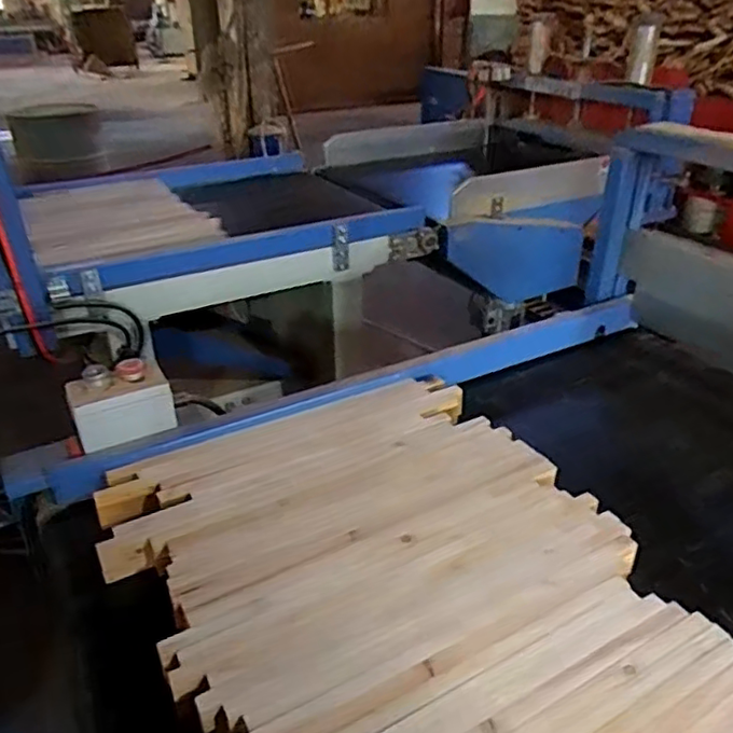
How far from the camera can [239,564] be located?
718 mm

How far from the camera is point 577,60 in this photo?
245.3 centimetres

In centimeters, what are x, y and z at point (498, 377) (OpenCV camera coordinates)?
(23.1, 2.0, 113.5)

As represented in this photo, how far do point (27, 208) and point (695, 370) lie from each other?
1.735 metres

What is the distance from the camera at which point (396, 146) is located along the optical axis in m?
2.508

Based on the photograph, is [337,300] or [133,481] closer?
[133,481]

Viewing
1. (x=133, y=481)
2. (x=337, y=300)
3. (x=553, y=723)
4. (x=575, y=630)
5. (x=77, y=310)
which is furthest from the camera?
(x=337, y=300)

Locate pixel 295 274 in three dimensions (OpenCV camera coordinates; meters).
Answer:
(-0.183, -0.239, 1.685)

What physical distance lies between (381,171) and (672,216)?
109.6 cm

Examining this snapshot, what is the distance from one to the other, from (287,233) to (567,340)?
0.748m

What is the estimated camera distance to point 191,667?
613 mm

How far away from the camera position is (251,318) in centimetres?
228.4

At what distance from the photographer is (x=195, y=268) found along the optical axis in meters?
1.576

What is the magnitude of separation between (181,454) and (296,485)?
0.584ft

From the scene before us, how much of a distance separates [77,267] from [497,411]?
993 mm

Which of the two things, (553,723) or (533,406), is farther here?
(533,406)

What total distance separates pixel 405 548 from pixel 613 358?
0.640 m

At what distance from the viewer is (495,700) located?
57.9 cm

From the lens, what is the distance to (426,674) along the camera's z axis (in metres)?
0.602

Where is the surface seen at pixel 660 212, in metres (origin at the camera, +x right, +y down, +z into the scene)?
(1.028, -0.537, 2.274)

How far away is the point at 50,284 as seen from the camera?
1.401 meters

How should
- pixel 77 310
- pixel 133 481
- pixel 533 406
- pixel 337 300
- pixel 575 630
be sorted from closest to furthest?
pixel 575 630
pixel 133 481
pixel 533 406
pixel 77 310
pixel 337 300

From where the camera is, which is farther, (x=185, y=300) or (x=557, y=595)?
(x=185, y=300)
